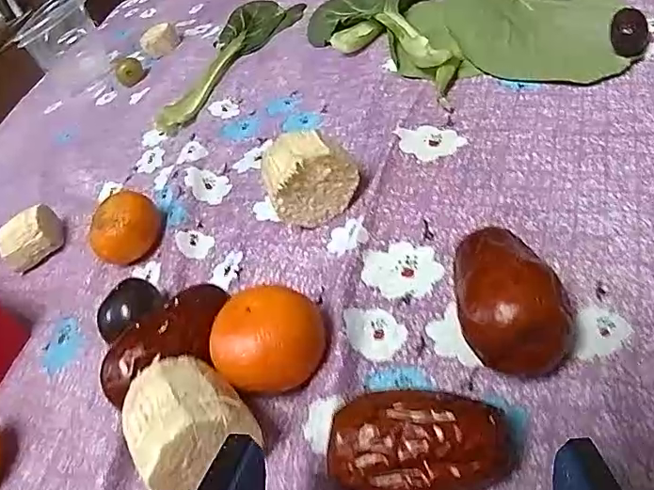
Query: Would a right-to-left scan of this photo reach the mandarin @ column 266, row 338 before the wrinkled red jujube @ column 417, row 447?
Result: No.
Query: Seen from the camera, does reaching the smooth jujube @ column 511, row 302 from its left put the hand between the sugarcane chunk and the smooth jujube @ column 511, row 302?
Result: Yes.
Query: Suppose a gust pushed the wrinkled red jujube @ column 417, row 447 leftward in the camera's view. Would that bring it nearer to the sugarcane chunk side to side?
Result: Yes.
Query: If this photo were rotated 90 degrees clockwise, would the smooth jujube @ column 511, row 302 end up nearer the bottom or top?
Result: Bottom.
